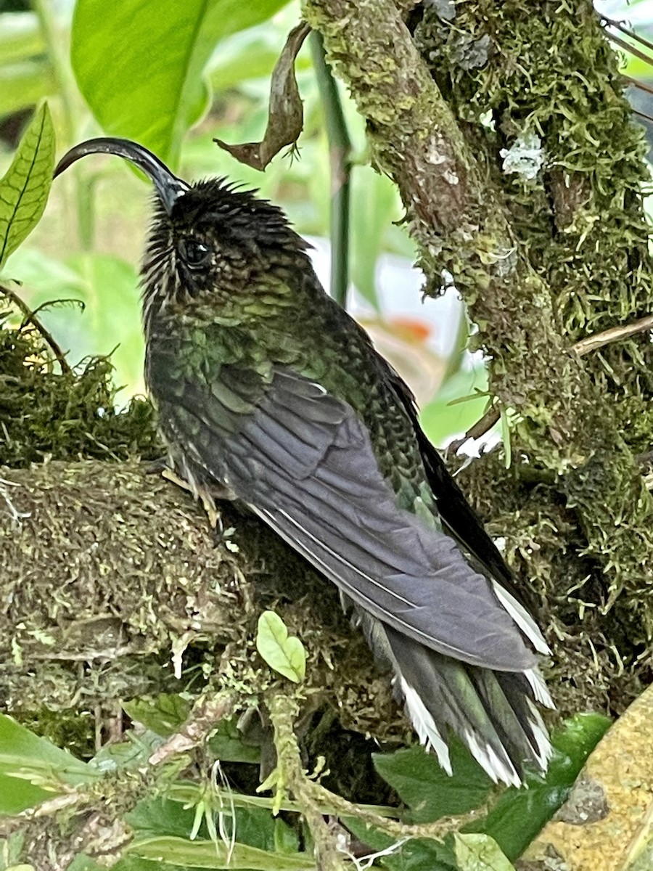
The z-distance from the camera to the hummingbird is 24 cm.
The longest measurement of the hummingbird is around 11 cm.
